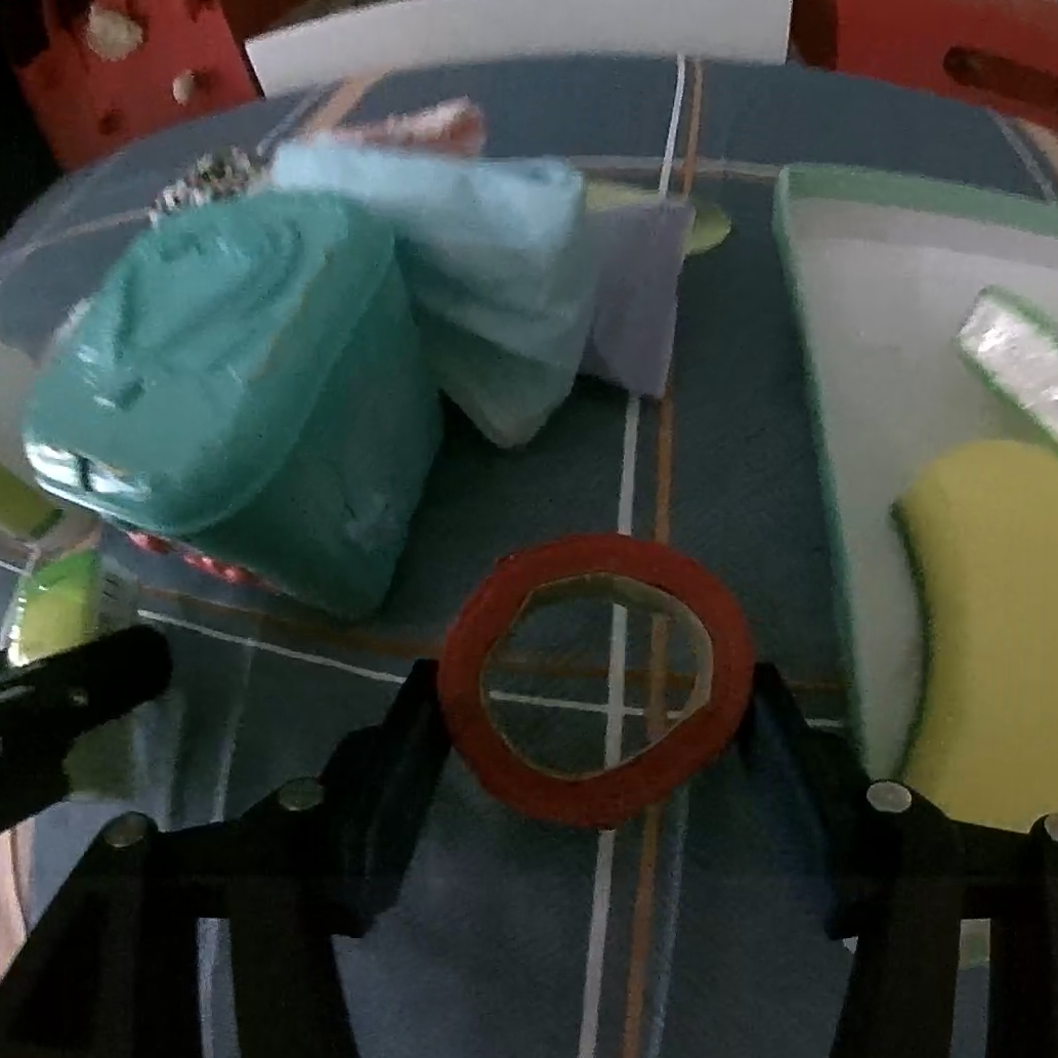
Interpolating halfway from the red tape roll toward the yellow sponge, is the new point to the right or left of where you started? right
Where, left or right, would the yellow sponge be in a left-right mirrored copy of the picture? left
